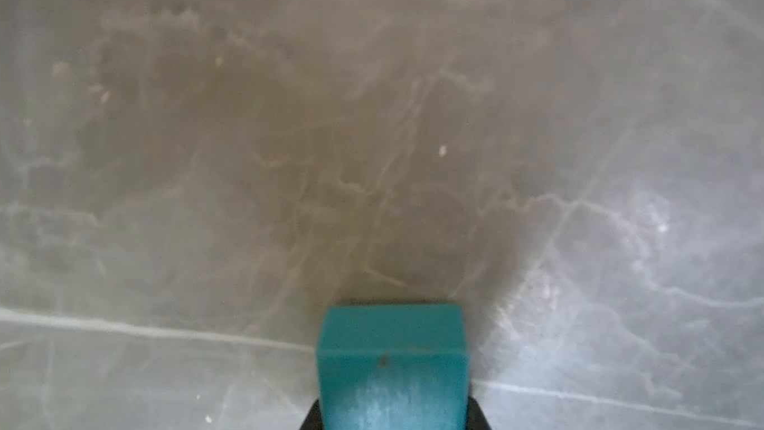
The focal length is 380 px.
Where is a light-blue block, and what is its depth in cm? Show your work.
Position in the image: (393, 358)
Edges: (323, 421), (465, 421)
Apparent span = 465 - 323 = 142 px
Physical span ≈ 2.9 cm
Distance from the camera = focal length × physical span / apparent span = 380 × 2.9 / 142 = 7.8 cm
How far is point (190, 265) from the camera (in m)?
0.09
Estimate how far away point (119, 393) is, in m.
0.10
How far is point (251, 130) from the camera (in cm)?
7.4
